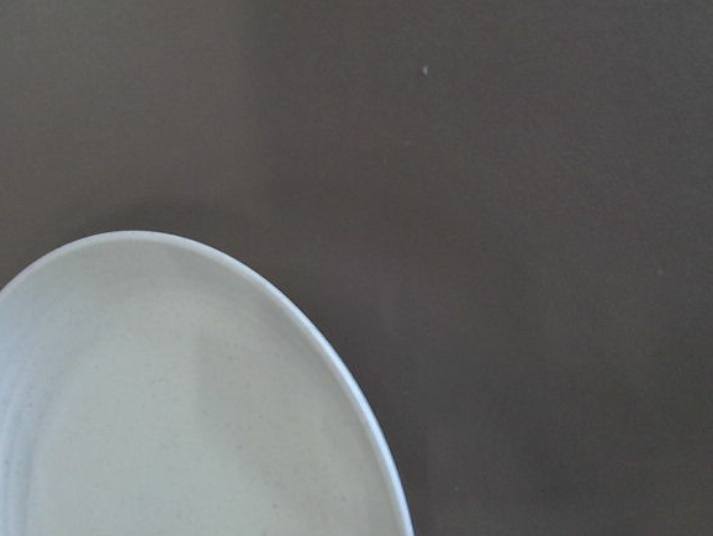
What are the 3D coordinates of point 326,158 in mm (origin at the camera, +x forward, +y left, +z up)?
(185, 10, 35)

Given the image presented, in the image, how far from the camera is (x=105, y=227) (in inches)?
8.73

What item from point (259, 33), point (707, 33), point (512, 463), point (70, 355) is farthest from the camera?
point (70, 355)

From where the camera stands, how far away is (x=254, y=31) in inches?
7.57

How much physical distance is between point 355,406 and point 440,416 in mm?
27

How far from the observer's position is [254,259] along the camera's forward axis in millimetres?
197

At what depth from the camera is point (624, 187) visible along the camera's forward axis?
153 millimetres

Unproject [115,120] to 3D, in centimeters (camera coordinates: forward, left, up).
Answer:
(21.6, 9.1, 5.6)

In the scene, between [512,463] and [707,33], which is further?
[512,463]

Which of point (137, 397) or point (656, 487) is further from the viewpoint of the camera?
point (137, 397)

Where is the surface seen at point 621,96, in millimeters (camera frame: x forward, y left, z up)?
(152, -71, 46)

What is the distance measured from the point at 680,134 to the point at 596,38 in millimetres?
34

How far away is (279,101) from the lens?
0.190m

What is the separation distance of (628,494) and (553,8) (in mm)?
136

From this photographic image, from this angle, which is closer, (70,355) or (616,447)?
(616,447)

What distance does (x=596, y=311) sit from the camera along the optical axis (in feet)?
0.515

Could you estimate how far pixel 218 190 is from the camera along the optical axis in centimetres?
20.1

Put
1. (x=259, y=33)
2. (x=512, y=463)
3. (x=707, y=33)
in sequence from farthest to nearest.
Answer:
1. (x=259, y=33)
2. (x=512, y=463)
3. (x=707, y=33)

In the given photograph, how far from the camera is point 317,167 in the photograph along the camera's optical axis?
187 mm

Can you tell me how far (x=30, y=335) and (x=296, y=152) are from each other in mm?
123

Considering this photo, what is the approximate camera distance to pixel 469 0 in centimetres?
16.6

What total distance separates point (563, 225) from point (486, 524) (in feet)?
0.301

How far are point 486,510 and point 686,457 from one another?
57mm
